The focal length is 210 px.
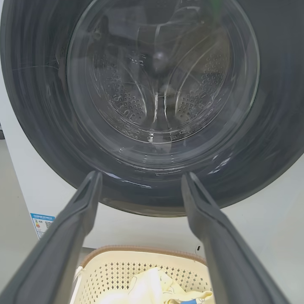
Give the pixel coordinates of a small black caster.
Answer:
(0, 134)

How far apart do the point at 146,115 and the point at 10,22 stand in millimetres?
243

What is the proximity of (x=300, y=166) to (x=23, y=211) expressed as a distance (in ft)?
2.43

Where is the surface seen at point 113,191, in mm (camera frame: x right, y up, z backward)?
(-70, -74, -385)

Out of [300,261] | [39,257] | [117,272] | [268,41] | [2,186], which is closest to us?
[39,257]

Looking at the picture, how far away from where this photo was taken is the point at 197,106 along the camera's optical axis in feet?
1.21

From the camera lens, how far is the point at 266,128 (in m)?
0.31

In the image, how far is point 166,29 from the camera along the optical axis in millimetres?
300

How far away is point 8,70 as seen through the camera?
0.29m

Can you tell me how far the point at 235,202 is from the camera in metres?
0.37

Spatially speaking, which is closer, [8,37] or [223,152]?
[8,37]

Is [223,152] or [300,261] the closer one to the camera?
[223,152]

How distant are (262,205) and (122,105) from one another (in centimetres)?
33.0

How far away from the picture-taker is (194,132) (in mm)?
385

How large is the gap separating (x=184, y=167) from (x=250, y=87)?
0.17 m

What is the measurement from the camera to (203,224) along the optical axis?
0.08 meters

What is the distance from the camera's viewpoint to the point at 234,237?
0.224 ft

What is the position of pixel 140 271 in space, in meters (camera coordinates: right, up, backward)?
(-0.024, -0.254, -0.450)
